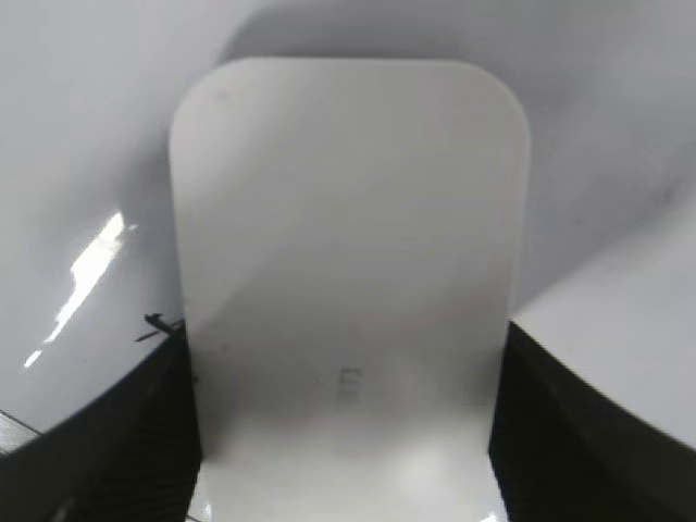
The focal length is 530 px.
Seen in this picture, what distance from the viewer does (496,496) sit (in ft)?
0.60

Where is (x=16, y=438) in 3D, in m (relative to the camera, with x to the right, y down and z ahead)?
(-0.096, 0.057, 0.155)

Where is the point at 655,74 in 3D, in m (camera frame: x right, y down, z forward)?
(0.073, -0.040, 0.129)

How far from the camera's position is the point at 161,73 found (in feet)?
0.39

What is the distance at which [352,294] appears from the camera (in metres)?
0.10

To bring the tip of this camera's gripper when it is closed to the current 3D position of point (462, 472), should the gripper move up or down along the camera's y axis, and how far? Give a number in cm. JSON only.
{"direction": "down", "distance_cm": 2.4}

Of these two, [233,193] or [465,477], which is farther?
[465,477]

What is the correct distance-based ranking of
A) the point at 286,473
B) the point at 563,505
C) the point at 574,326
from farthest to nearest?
the point at 574,326, the point at 286,473, the point at 563,505

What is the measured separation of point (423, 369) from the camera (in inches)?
4.04

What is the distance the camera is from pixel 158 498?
8.3 cm

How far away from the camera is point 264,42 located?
11.9 centimetres

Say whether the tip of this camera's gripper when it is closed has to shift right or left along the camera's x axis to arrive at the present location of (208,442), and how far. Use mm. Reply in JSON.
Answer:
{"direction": "left", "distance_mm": 28}

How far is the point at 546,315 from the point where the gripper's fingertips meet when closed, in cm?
6.7

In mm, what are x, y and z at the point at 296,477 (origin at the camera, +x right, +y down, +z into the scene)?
(-11, 49, 112)

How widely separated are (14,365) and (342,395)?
0.10 m

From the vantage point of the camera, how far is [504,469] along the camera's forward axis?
0.10 metres

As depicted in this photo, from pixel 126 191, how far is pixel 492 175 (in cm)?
8.7

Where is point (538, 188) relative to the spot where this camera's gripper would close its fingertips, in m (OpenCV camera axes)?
(0.050, -0.039, 0.018)

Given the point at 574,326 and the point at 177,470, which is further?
the point at 574,326

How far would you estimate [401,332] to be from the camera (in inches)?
3.91

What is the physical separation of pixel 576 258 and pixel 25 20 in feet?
0.48

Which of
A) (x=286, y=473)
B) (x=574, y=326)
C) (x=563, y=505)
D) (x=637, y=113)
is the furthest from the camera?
(x=574, y=326)

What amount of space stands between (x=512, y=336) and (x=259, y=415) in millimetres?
53

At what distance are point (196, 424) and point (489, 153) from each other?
7.4 centimetres

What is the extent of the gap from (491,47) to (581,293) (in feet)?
0.24

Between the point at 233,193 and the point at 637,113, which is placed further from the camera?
the point at 637,113

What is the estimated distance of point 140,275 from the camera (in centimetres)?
13.8
